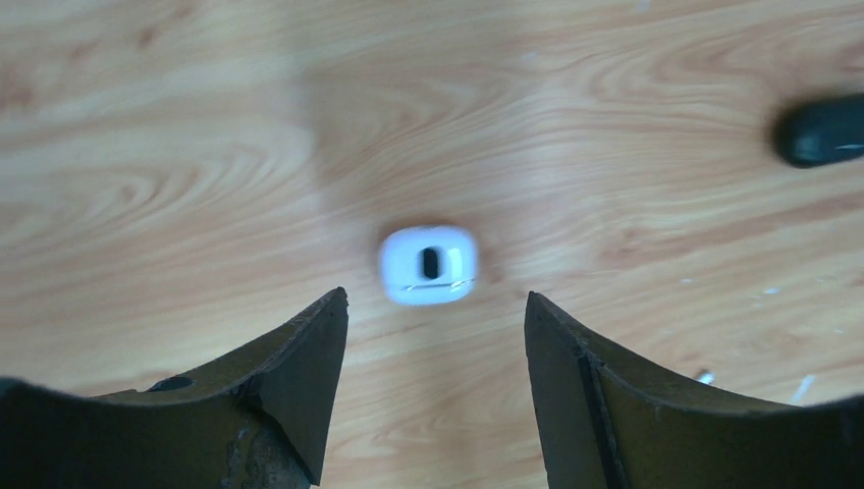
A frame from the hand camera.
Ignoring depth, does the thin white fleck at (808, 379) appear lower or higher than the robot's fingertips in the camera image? lower
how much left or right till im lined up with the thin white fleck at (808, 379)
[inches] 11.6 in to the right
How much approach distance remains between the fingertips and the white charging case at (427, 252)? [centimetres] 6.9 cm
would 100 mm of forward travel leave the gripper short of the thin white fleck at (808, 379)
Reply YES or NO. NO
